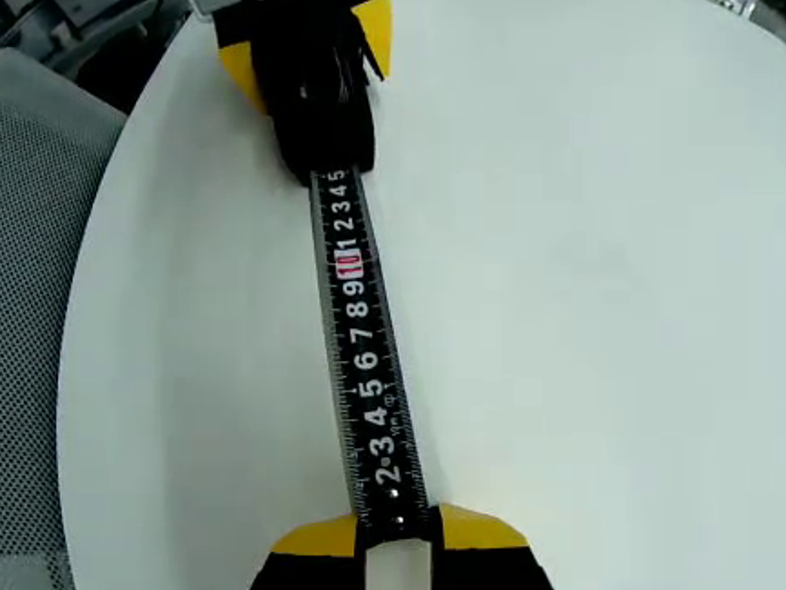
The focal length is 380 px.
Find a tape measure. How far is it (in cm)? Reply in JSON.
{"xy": [380, 447], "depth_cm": 12.2}
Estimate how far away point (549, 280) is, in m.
0.151
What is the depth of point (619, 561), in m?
0.111
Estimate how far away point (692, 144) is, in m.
0.176
